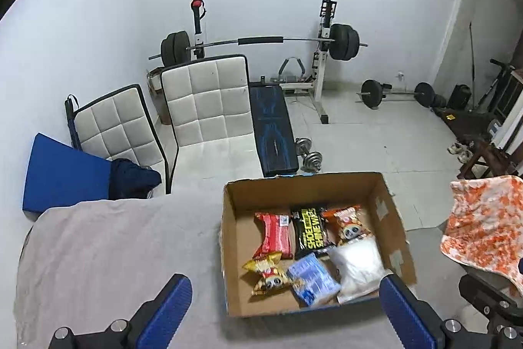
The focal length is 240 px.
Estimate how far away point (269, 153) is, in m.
1.45
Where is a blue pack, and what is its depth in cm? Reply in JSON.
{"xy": [313, 285], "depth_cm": 41.0}
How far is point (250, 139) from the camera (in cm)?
109.5
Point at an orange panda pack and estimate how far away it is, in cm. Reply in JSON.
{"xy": [346, 224], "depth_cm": 46.5}
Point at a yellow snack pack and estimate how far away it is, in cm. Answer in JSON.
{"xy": [266, 275], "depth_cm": 40.1}
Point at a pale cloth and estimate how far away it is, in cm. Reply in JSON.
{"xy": [110, 254], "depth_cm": 45.4}
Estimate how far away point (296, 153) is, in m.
1.46
